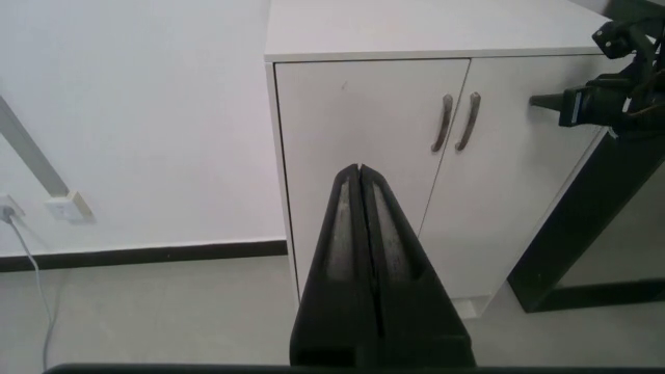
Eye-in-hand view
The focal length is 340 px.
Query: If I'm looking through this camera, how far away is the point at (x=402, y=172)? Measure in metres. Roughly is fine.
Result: 0.54 m.
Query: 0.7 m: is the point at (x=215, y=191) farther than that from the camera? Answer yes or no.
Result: Yes.
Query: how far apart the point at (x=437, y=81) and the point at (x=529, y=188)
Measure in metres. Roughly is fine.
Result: 0.30 m.
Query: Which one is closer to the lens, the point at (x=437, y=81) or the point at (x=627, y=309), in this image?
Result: The point at (x=437, y=81).
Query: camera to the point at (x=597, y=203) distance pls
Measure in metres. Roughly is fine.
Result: 0.71 m.
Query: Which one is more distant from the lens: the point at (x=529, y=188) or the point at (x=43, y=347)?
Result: The point at (x=43, y=347).
